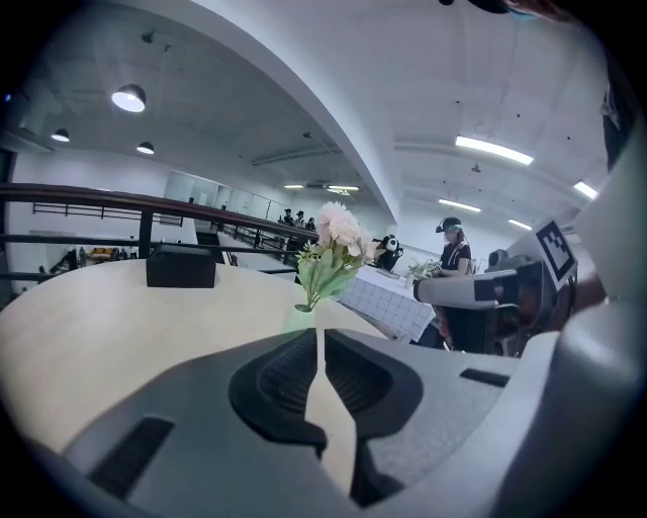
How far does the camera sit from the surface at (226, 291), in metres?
It's about 0.430 metres away.
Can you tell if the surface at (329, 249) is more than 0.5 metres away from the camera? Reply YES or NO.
NO
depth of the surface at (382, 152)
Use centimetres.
That's 242.7 centimetres.
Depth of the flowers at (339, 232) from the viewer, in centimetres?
I'd say 20.2 centimetres.
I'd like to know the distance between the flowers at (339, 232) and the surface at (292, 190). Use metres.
The distance is about 6.034 metres.
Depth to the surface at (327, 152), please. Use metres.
Looks like 3.554 metres.
